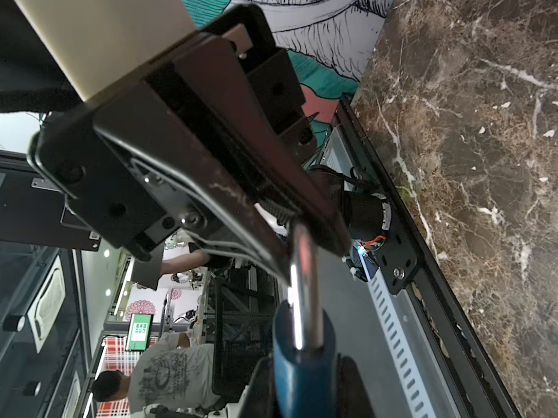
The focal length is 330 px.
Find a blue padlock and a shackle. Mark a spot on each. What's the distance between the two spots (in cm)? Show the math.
Blue padlock: at (304, 396), depth ≈ 6.5 cm
Shackle: at (304, 289), depth ≈ 6.9 cm
Offset across the image ≈ 1.9 cm
Depth offset = 6.9 - 6.5 = 0.4 cm
Straight-line distance = sqrt(offset across the image^2 + depth offset^2) = sqrt(1.9^2 + 0.4^2) = 1.9 cm
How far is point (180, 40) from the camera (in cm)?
12.6
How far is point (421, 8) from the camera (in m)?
0.463
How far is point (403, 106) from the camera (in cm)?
47.4
